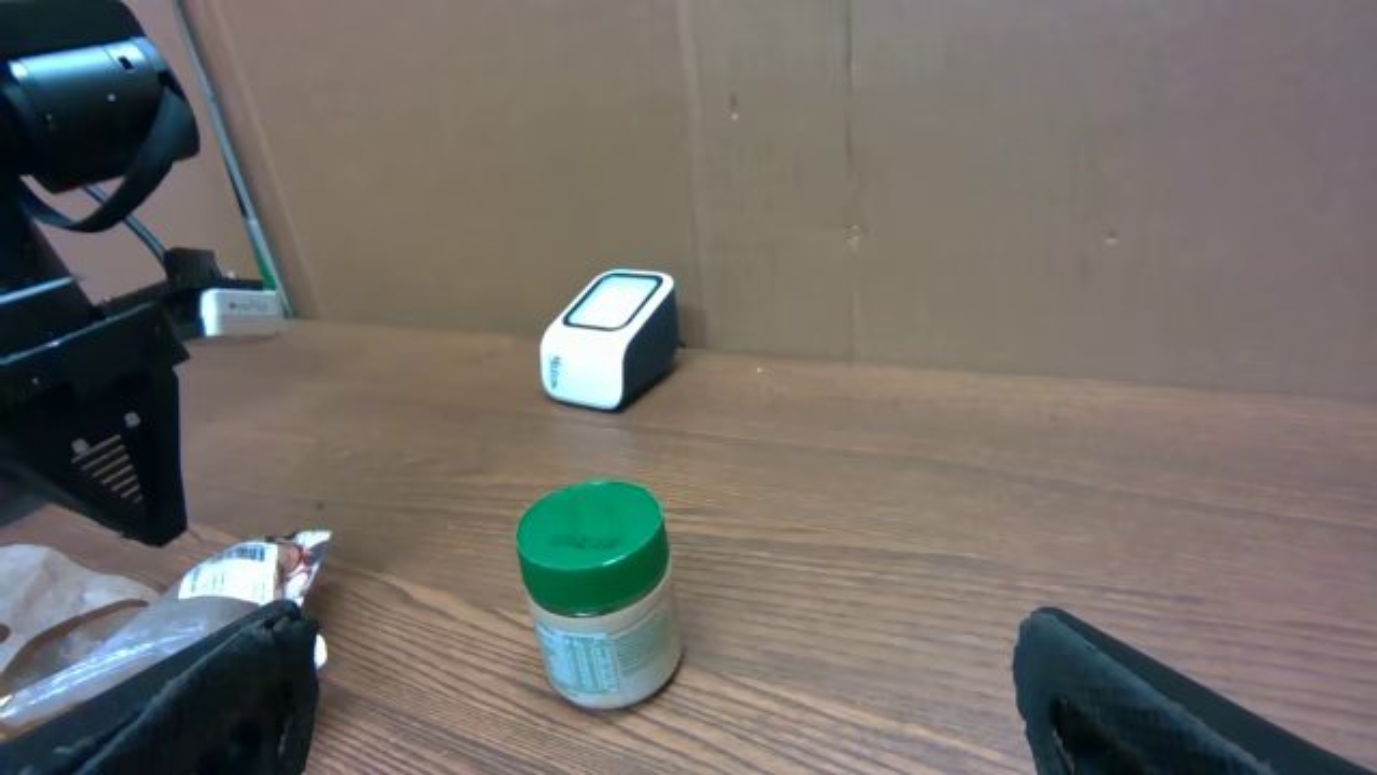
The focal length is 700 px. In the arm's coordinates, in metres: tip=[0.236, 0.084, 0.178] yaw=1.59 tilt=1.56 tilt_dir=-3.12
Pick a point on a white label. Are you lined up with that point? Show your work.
White label: pixel (237, 573)
Spot straight below the gripper: below the picture
Gap right in the picture ≈ -0.238 m
Gap up in the picture ≈ 0.200 m
Picture right, in the arm's axes = (cos(yaw), sin(yaw)) = (cos(1.59), sin(1.59)) = (-0.019, 1.000)
Picture up, in the arm's axes = (-sin(yaw), cos(yaw)) = (-1.000, -0.019)
Move = gap right × picture right + gap up × picture up = -0.238 × (-0.019, 1.000) + 0.200 × (-1.000, -0.019) = (-0.195, -0.242) m
Target = tip + move = (0.236, 0.084) + (-0.195, -0.242) = (0.041, -0.158) m
Distance to move = √((-0.195)² + (-0.242)²) = 0.311 m
Lined up (within 0.02 m)? 0.311 ≥ 0.02, so no
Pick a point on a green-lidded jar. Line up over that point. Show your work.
Green-lidded jar: pixel (590, 534)
Spot straight below the gripper: below the picture
Gap right in the picture ≈ -0.052 m
Gap up in the picture ≈ 0.174 m
Picture right, in the arm's axes = (cos(yaw), sin(yaw)) = (cos(1.59), sin(1.59)) = (-0.019, 1.000)
Picture up, in the arm's axes = (-sin(yaw), cos(yaw)) = (-1.000, -0.019)
Move = gap right × picture right + gap up × picture up = -0.052 × (-0.019, 1.000) + 0.174 × (-1.000, -0.019) = (-0.173, -0.055) m
Target = tip + move = (0.236, 0.084) + (-0.173, -0.055) = (0.063, 0.029) m
Distance to move = √((-0.173)² + (-0.055)²) = 0.182 m
Lined up already (within 0.02 m)? 0.182 ≥ 0.02, so no
